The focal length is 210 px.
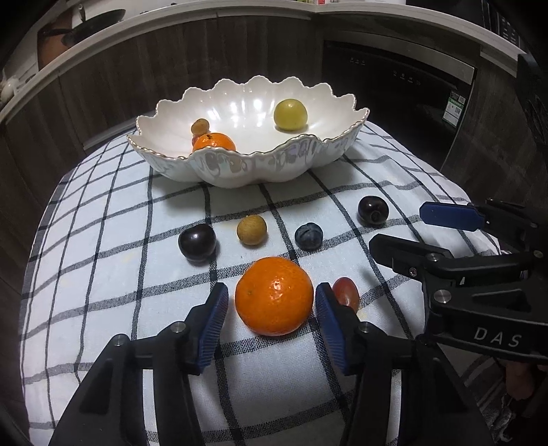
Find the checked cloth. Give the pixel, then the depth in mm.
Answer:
(103,274), 141 mm

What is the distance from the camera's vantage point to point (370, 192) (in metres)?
0.199

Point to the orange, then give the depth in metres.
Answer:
[274, 296], 0.099 metres

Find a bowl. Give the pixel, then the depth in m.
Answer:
[328,150], 0.162 m

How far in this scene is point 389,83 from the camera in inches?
16.73

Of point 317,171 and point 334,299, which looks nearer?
point 334,299

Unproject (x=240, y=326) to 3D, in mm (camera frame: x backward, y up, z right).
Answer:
(-122, -58, -19)

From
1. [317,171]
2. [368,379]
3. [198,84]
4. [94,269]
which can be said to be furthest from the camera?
[198,84]

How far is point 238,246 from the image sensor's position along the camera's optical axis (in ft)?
0.534

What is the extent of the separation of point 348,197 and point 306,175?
5.3 cm

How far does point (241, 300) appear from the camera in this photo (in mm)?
105

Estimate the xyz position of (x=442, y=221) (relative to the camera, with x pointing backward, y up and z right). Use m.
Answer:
(-0.123, 0.009, 0.133)

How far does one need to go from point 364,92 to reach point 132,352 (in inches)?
30.87

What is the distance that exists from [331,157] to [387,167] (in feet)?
0.324

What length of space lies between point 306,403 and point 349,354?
60 millimetres

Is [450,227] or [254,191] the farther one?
[254,191]

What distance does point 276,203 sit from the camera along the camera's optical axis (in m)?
0.193

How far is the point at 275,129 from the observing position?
0.913ft

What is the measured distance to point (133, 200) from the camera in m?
0.200

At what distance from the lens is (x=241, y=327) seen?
0.401ft
